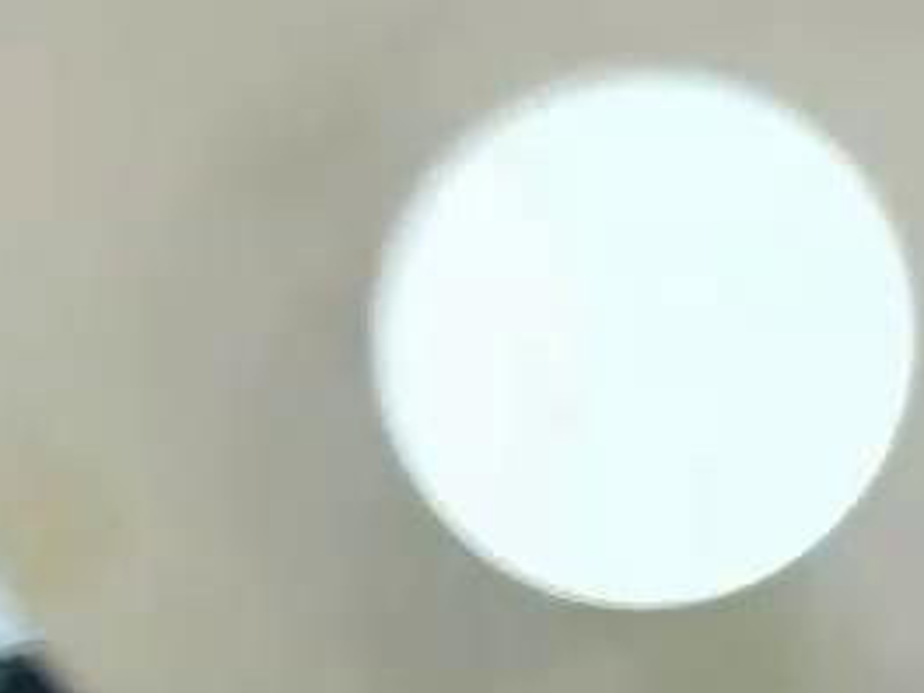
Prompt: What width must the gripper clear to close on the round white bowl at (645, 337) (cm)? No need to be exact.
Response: 12 centimeters or so.

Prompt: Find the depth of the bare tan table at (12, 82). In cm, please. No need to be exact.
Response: Depth: 32 centimeters.

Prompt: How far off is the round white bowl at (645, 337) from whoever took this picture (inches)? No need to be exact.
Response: Around 11 inches.

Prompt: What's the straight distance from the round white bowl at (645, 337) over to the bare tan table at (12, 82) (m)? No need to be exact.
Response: Roughly 0.20 meters in a straight line.

